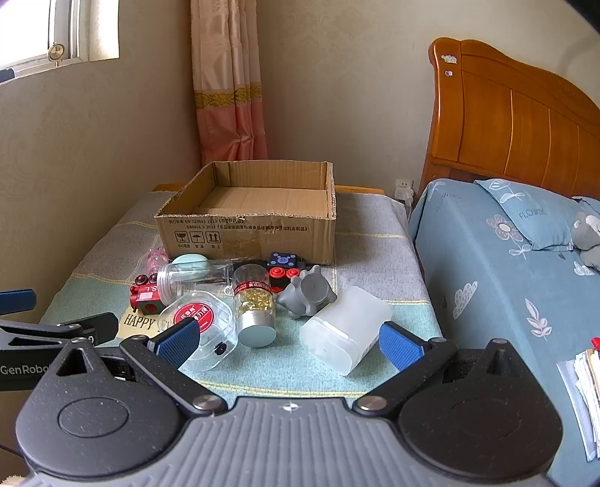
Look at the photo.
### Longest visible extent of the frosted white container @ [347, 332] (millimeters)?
89 millimeters.

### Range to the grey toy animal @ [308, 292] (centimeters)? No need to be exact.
28 centimeters.

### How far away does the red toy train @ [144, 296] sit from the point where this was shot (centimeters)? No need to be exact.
31 centimeters.

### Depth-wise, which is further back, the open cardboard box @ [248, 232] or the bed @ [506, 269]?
The bed.

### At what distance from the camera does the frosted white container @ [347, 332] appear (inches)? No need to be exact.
10 inches.

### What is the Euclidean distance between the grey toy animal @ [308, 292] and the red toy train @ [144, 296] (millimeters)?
198 millimeters.

